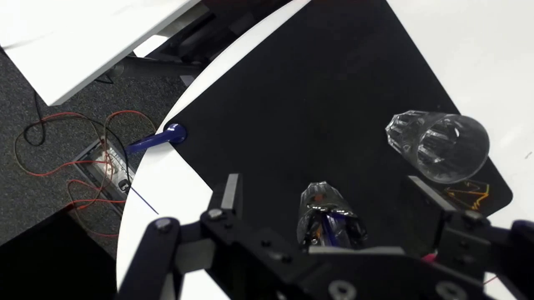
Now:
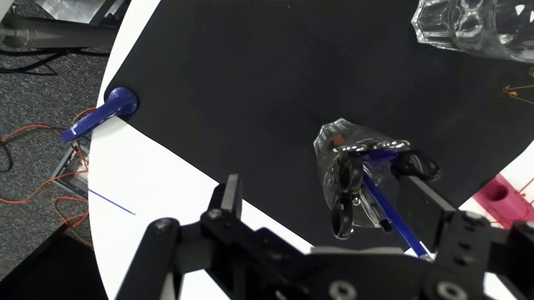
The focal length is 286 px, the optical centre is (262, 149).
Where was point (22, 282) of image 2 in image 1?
[23, 247]
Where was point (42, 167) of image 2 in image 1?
[68, 150]
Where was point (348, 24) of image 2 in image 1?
[342, 120]
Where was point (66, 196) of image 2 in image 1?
[81, 180]
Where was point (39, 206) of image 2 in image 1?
[53, 183]
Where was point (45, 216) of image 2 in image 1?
[56, 193]
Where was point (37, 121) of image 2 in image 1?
[77, 110]
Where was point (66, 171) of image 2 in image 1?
[87, 158]
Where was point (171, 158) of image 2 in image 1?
[197, 180]
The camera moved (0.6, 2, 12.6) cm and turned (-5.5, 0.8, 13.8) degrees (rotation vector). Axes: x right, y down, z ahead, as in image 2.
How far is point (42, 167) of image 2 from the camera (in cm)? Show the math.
Match in image 1: (68, 150)
Lens distortion: small
Without the rotation = (68, 150) rotated by (5.5, -0.8, -13.8) degrees = (65, 170)
Shift in x = 65 − 42 = 23 px
Pixels from centre = 65 − 262 = -197 px
Depth = (focal length × move right − pixels from centre × move ahead) ÷ shift = (286 × 0.6 − (-197) × 12.6) ÷ 23 = (171.6 − (-2482.2)) ÷ 23 = 2653.8 ÷ 23 = 115.4 cm
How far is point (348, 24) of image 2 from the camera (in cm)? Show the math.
Match in image 1: (342, 120)
Lens distortion: small
Without the rotation = (342, 120) rotated by (5.5, -0.8, -13.8) degrees = (326, 74)
Shift in y = 74 − 24 = 50 px
Pixels from centre = 74 − 149 = -75 px
Depth = (focal length × move down − pixels from centre × move ahead) ÷ shift = (286 × 2 − (-75) × 12.6) ÷ 50 = (572 − (-945)) ÷ 50 = 1517 ÷ 50 = 30.3 cm
